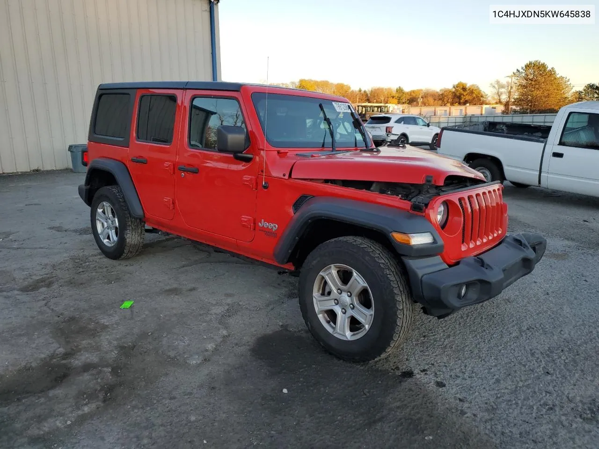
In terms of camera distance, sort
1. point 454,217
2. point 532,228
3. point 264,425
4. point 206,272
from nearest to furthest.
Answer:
point 264,425 → point 454,217 → point 206,272 → point 532,228

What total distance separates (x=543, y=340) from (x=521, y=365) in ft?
1.61

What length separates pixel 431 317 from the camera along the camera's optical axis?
3857 millimetres

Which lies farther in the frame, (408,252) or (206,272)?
(206,272)

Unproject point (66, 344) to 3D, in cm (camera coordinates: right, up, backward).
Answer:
(-172, -89, -332)

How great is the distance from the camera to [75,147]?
39.2 feet

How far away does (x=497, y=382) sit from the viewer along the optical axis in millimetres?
2910

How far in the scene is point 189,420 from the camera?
252 cm

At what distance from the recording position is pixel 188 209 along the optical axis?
4.22 metres

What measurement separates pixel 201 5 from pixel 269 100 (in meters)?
13.5

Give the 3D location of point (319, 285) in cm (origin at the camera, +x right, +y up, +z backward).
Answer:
(14, -43, -319)

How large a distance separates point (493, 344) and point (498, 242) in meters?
0.77

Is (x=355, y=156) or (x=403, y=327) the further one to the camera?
(x=355, y=156)

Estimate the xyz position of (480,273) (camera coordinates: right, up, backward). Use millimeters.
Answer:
(1143, -312, -2838)

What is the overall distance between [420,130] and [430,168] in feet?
63.8

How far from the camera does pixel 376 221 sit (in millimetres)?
2855

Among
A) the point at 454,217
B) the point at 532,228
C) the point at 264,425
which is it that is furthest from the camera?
the point at 532,228

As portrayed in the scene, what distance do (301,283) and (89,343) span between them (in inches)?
65.0

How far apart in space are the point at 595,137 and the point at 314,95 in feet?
20.2

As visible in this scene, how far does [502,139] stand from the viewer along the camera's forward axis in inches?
350

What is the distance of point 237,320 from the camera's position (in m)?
3.77

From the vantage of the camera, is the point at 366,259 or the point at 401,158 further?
the point at 401,158

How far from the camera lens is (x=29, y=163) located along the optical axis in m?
12.7
